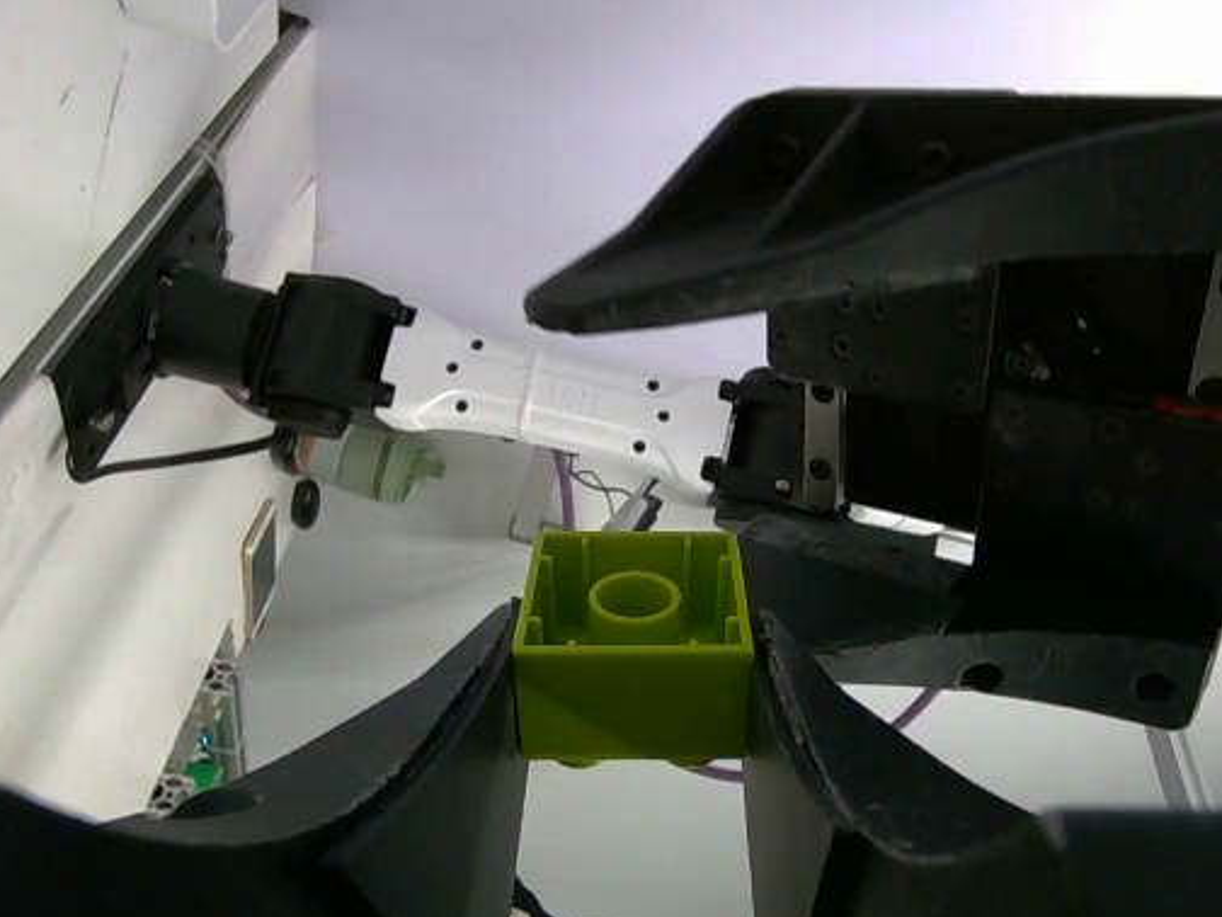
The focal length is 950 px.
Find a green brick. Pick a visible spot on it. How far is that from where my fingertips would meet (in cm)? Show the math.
Where the fingertips would meet: pixel (638, 621), depth ≈ 14.9 cm
Green brick: pixel (634, 648), depth ≈ 12.3 cm
Ahead = object depth − fingertip depth = 12.3 − 14.9 = -2.6 cm
Right of the fingertips ≈ 0.0 cm
Down from the fingertips ≈ 0.1 cm
Distance = √(ahead² + right² + down²) = √((-2.6)² + 0.0² + 0.1²) = 2.6 cm
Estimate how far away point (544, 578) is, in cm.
14.1
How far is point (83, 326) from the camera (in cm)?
46.1
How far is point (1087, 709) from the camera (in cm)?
18.9
